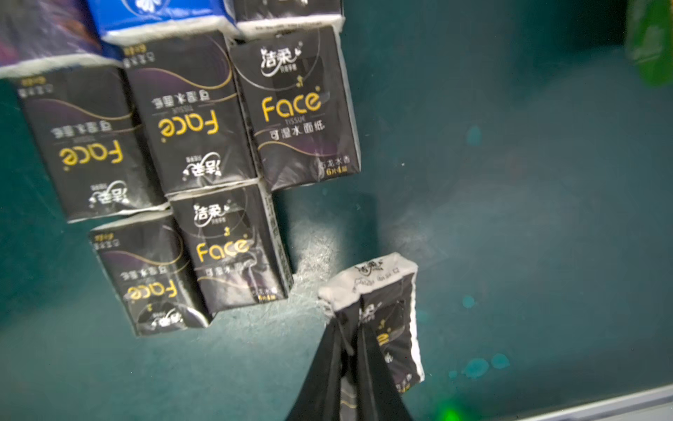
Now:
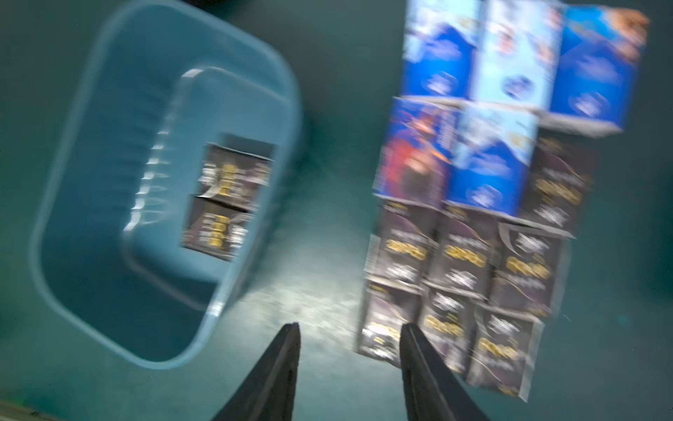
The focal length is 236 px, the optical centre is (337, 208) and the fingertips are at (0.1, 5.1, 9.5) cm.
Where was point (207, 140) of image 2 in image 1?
out of view
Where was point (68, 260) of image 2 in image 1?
out of view
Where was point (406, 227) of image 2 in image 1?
[70, 116]
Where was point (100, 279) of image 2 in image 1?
out of view
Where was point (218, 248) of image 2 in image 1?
out of view
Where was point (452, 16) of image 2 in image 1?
out of view
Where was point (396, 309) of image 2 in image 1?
[144, 254]
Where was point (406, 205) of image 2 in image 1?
[45, 74]
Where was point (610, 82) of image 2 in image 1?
out of view
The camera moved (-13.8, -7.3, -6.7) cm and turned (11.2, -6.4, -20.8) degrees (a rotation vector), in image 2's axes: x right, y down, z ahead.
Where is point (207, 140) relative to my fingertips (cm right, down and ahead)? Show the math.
In image 1: out of view, so can't triangulate
Estimated depth ≈ 24.3 cm
Right of the camera ≈ -13.5 cm
Down from the camera ≈ -6.5 cm
Offset = (right, down, depth) - fingertips = (-13.5, -6.5, 24.3) - (0.1, 5.1, 9.5) = (-13.6, -11.6, 14.8) cm
Would closing now pinch that exact spot? no
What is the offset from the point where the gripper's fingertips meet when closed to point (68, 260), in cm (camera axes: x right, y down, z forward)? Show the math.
In image 1: out of view, so can't triangulate
Estimated depth ≈ 21.2 cm
Right of the camera ≈ -24.3 cm
Down from the camera ≈ 4.4 cm
Offset = (right, down, depth) - fingertips = (-24.3, 4.4, 21.2) - (0.1, 5.1, 9.5) = (-24.4, -0.7, 11.7) cm
Would closing now pinch that exact spot? no
